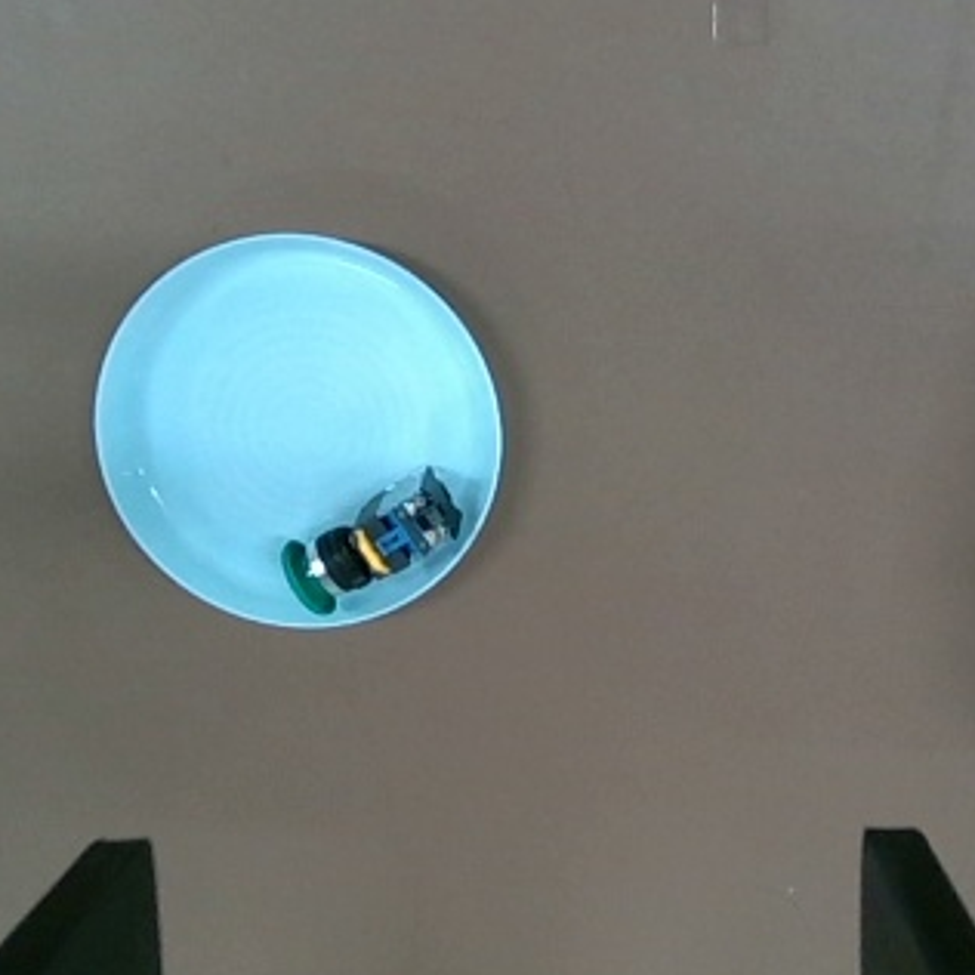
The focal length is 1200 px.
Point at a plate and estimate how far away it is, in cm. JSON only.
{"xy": [260, 405], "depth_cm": 56.3}
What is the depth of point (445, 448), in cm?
56.7
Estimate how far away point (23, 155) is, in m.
0.538
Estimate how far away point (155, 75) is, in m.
0.528
